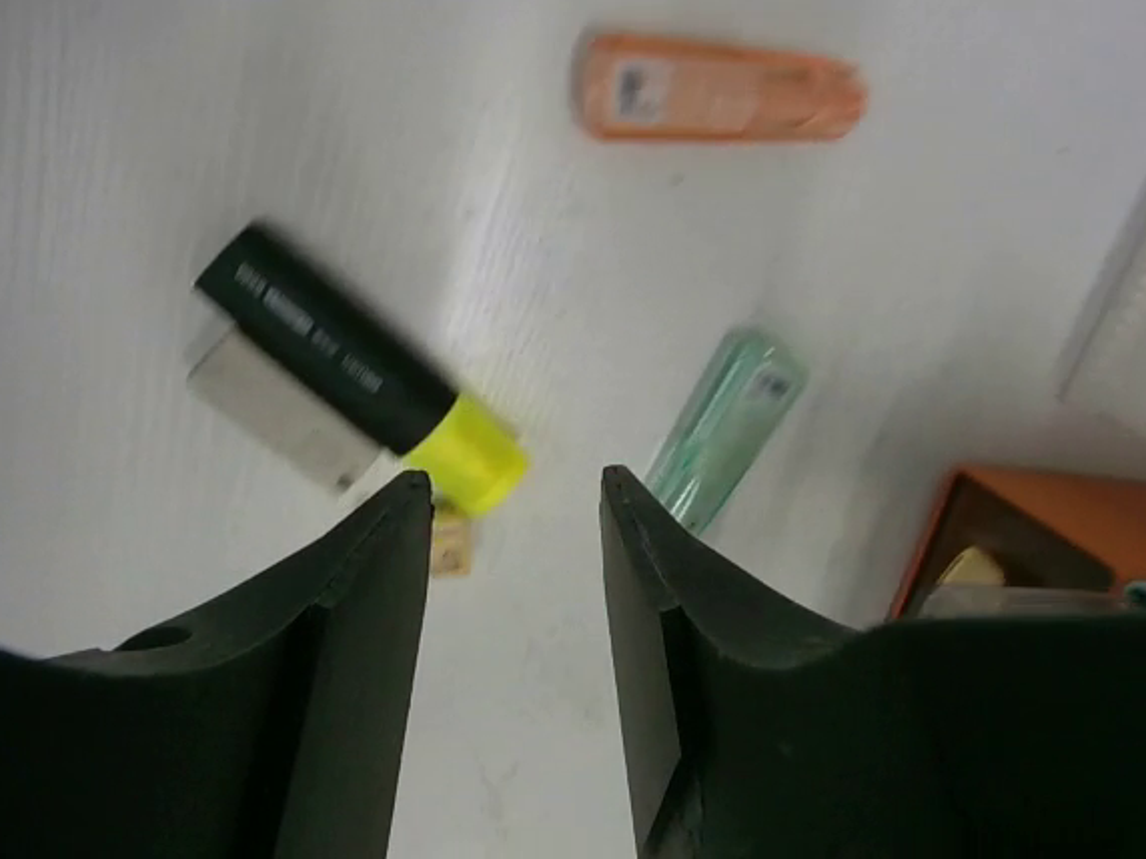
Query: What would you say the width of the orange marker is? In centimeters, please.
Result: Probably around 2.5 centimetres.
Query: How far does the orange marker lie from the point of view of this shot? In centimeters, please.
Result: The orange marker sits about 20.7 centimetres away.
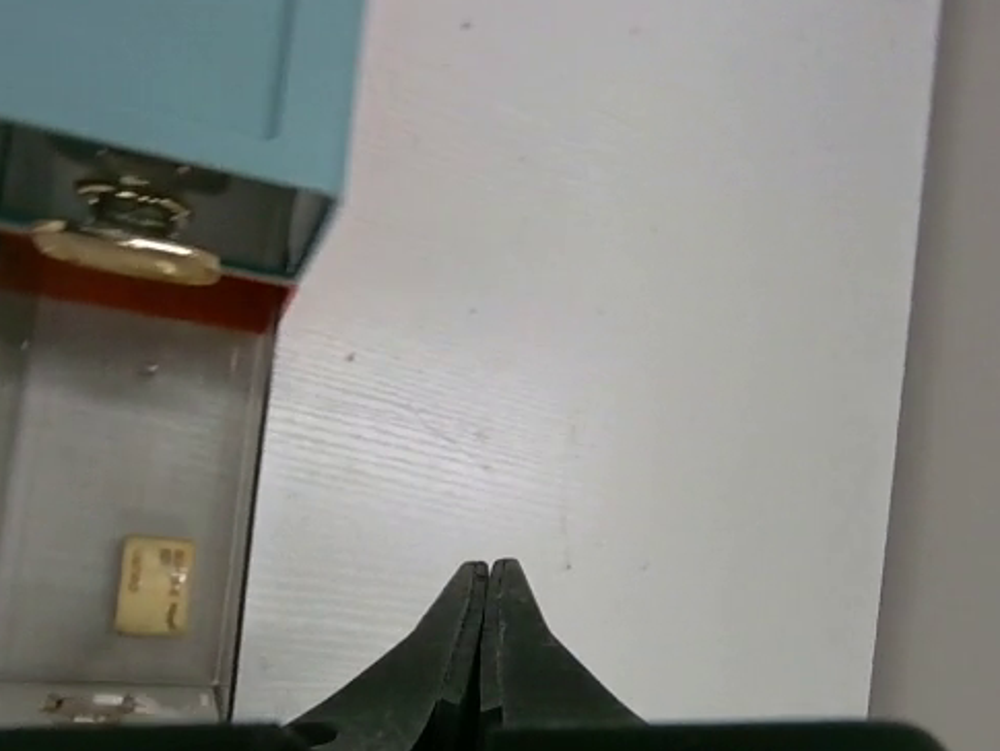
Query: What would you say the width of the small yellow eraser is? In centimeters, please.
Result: Probably around 2.1 centimetres.
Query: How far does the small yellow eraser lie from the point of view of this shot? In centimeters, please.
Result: The small yellow eraser sits about 27.0 centimetres away.
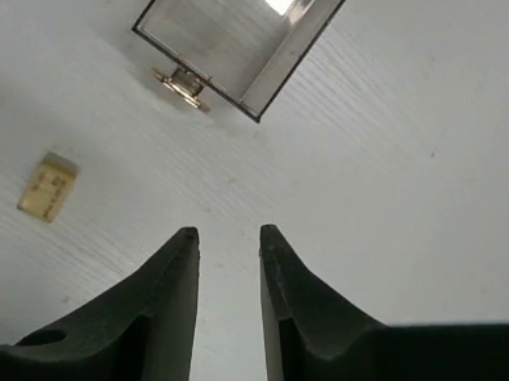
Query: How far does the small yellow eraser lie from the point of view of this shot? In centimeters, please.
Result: The small yellow eraser sits about 31.0 centimetres away.
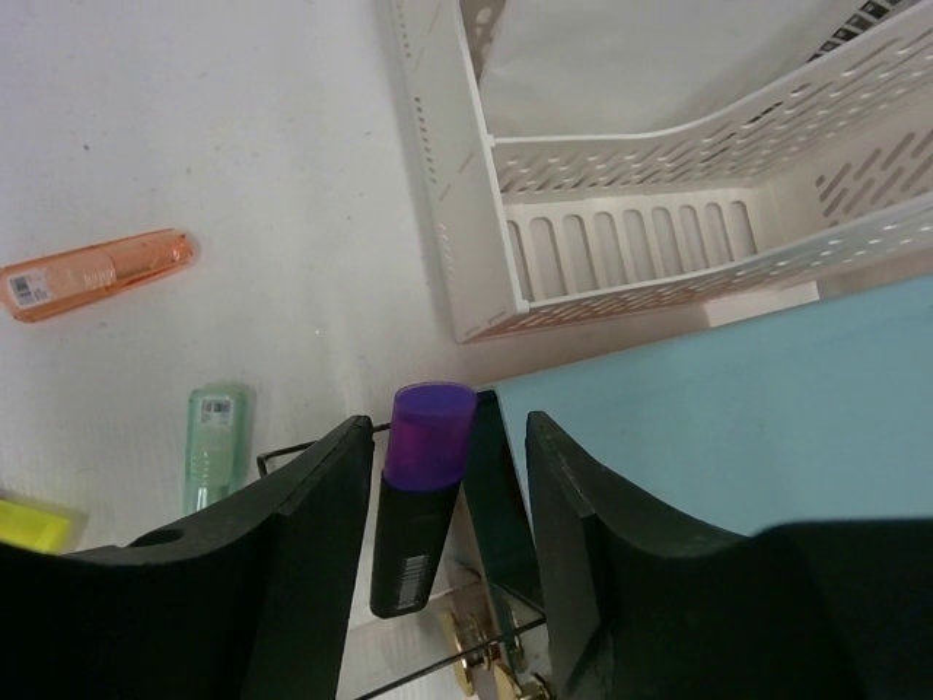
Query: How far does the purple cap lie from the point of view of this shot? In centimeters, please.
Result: The purple cap sits about 17.3 centimetres away.
